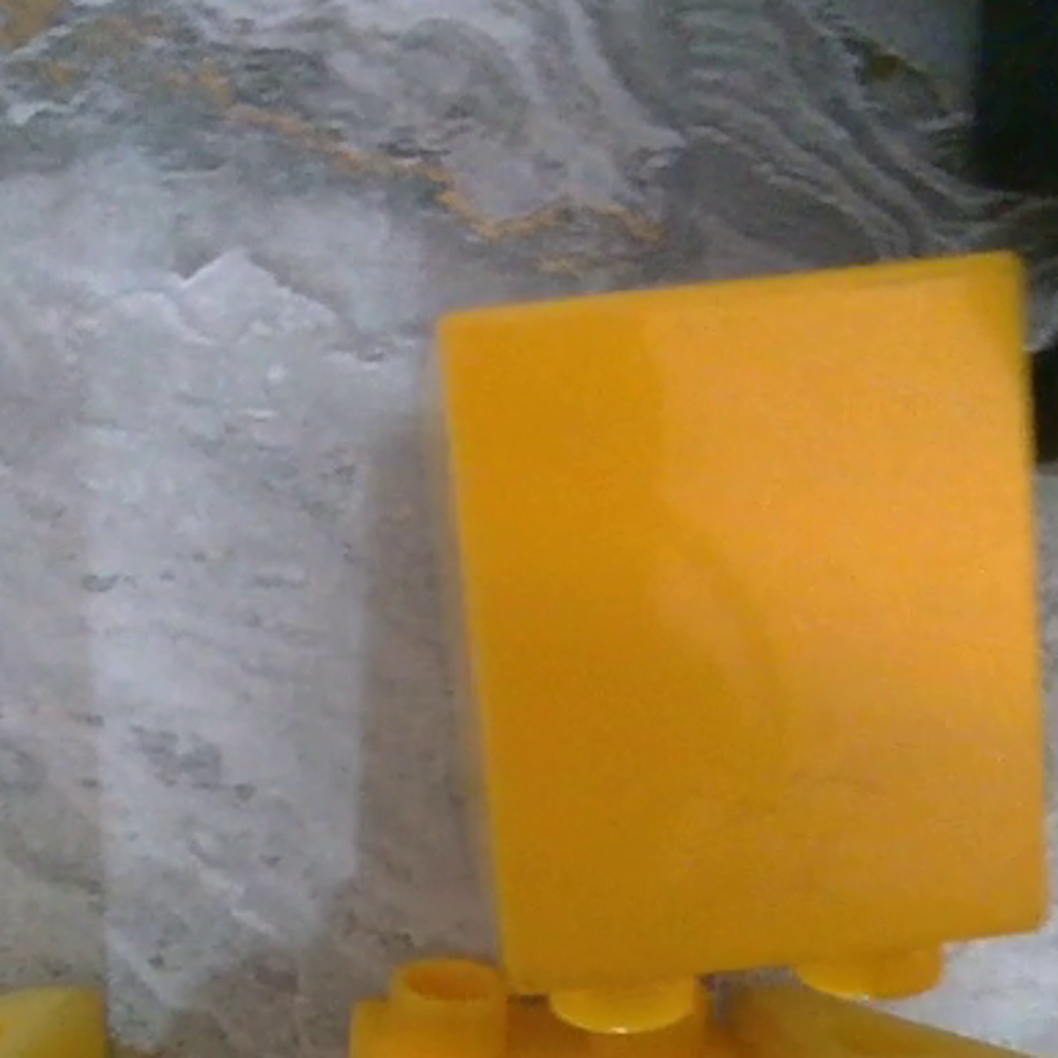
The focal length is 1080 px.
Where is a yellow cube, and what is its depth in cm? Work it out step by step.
Position in the image: (735, 502)
Edge pixels: (721, 284), (791, 963)
Span in pixels = sqrt((791 - 721)**2 + (963 - 284)**2) = 683 px
Physical span ~ 3.8 cm
Distance from the camera = focal length * physical span / span in pixels = 1080 * 3.8 / 683 = 6.0 cm
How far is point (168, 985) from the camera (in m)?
0.093
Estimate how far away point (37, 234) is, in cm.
8.6
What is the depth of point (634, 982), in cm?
6.1
